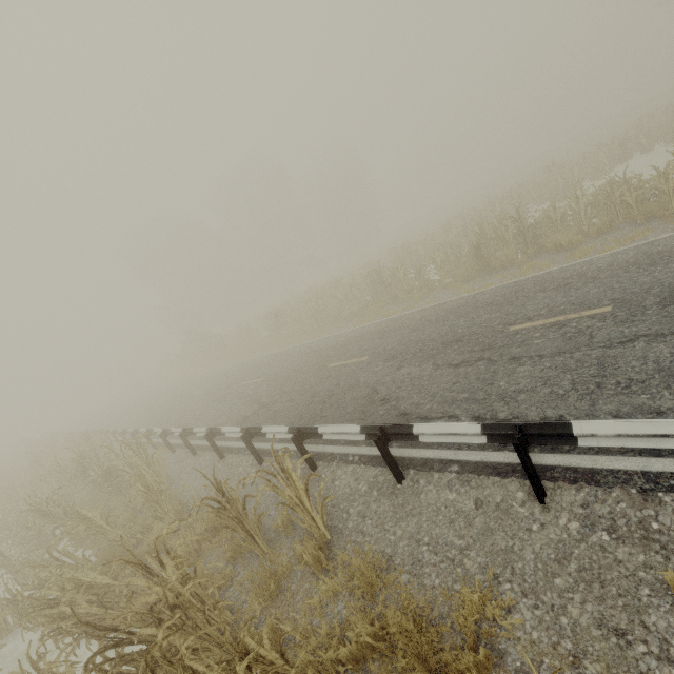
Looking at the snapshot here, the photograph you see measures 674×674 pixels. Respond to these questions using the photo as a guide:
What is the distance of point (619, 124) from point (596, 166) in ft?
76.8

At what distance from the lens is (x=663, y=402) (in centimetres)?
397

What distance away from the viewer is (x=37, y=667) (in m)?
4.88

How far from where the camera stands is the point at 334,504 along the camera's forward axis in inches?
219

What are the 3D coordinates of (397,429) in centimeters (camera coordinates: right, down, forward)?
(90, 137, 503)

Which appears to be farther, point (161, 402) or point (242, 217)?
point (242, 217)

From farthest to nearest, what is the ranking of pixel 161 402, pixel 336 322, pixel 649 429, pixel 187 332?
pixel 187 332 > pixel 161 402 > pixel 336 322 > pixel 649 429

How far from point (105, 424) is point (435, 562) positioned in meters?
30.0

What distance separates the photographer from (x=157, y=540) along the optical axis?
412 cm

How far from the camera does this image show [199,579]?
384 cm

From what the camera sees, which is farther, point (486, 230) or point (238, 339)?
point (238, 339)

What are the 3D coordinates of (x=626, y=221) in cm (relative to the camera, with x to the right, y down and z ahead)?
(904, -361, 1054)

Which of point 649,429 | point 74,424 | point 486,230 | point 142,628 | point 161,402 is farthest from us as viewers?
point 74,424

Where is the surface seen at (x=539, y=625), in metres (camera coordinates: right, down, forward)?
(1.75, 2.49, 2.92)

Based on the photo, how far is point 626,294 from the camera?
6289mm

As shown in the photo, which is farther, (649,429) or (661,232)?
(661,232)

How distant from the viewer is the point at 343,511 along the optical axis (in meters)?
5.32

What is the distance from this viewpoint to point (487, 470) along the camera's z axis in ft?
14.9

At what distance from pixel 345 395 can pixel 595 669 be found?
6388mm
